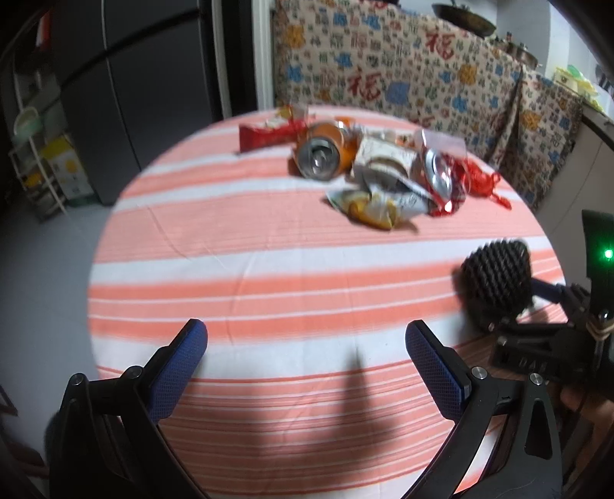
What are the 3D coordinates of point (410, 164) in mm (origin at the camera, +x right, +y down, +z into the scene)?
(119, -103, 237)

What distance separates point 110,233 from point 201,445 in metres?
0.238

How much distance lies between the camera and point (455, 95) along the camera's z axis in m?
0.581

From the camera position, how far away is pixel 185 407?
116mm

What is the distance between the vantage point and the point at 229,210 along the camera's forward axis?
0.228 meters

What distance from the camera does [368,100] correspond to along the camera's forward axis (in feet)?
2.145

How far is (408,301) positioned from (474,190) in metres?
0.231

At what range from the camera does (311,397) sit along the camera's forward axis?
0.129 m

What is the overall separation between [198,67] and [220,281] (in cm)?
70.6

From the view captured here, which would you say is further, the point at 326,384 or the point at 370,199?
the point at 370,199

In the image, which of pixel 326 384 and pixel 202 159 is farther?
pixel 202 159

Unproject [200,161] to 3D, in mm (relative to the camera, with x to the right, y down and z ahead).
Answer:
(-148, -132, 293)

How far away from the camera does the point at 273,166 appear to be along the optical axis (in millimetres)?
280

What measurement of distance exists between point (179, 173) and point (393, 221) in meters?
0.273

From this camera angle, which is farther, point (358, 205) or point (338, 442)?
point (358, 205)

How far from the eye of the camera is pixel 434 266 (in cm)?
19.2

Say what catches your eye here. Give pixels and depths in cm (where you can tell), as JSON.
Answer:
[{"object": "dark fridge", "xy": [134, 95], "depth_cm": 50.8}, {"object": "orange can", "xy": [322, 149], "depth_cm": 24.8}, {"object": "small rack", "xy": [35, 153]}, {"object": "red wrapper", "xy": [264, 134], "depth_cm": 28.1}]

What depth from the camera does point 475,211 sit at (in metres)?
0.247
